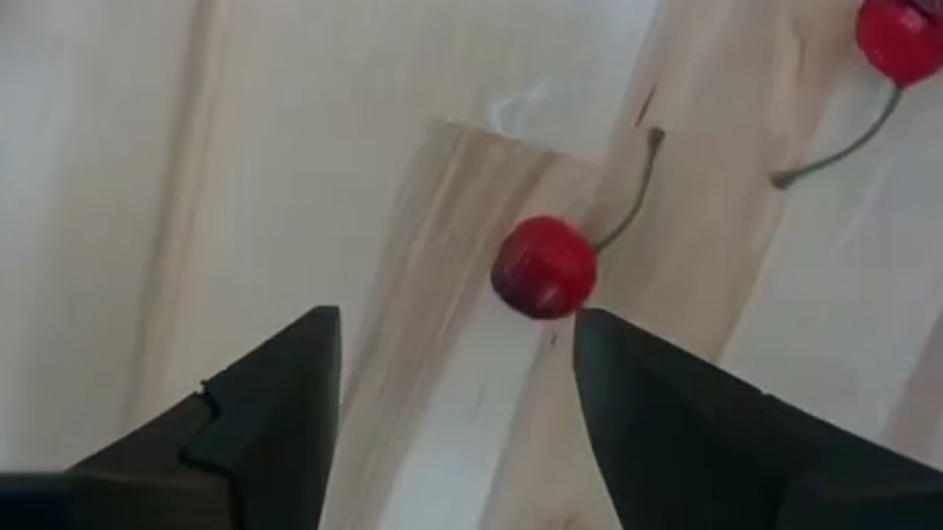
Query: Should the end effector go left or right so it's aligned with the small dark red round fruit at (x=543, y=273)?
[A] left [B] right
Result: [B]
Query: How far forward along the gripper's pointing direction does the small dark red round fruit at (x=543, y=273) sit relative to the gripper's fingertips?
[A] 2.9 inches [B] 1.5 inches [C] 2.1 inches
Result: [B]
